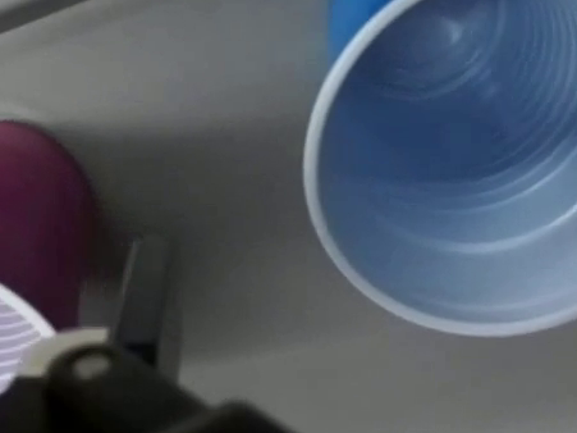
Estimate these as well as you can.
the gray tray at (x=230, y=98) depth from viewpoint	0.321 m
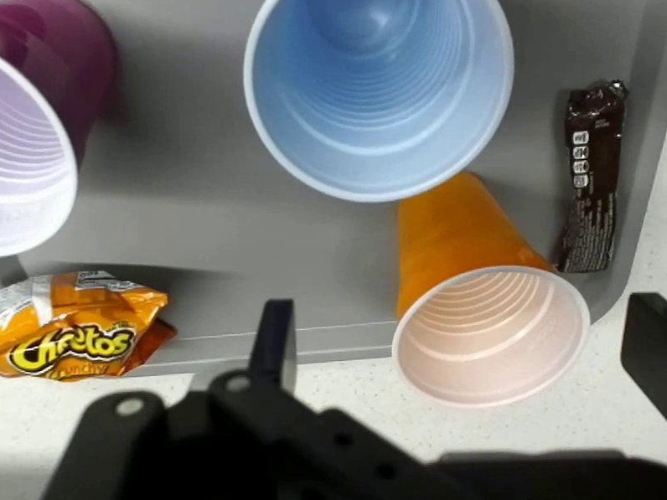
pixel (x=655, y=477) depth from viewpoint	0.092 m
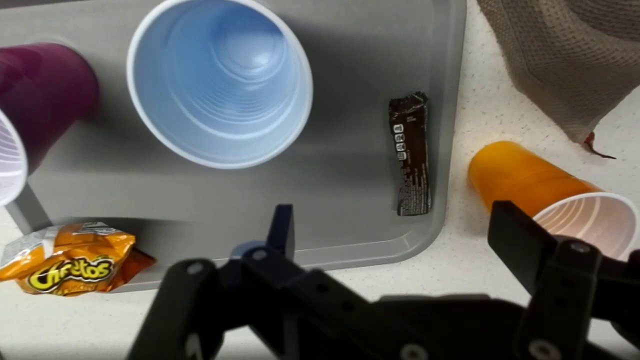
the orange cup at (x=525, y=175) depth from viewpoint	0.298 m
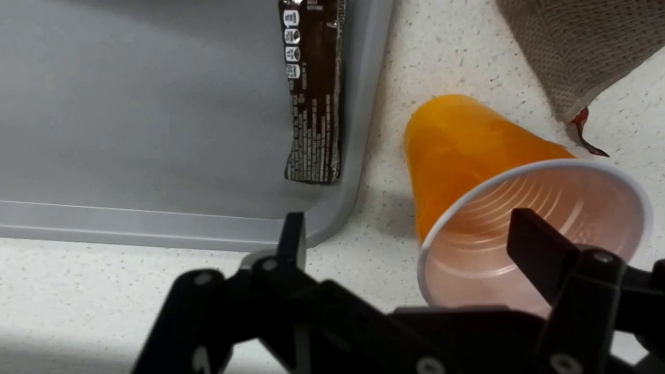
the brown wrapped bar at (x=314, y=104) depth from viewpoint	0.210 m
